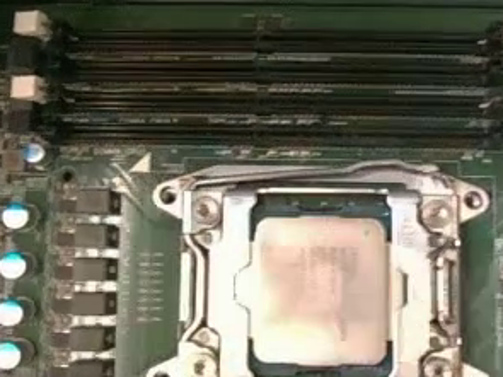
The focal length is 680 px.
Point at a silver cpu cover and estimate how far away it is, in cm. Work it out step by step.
Pixel: (323, 302)
Edge pixels: (183, 294), (459, 289)
Size in pixels = √((459 − 183)² + (294 − 289)²) = 276 px
Physical size ≈ 8.2 cm
Distance from the camera = focal length × physical size / size in pixels = 680 × 8.2 / 276 = 20.2 cm
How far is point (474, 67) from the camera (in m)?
0.21
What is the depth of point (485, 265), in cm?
20.6
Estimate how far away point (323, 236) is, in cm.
20.0
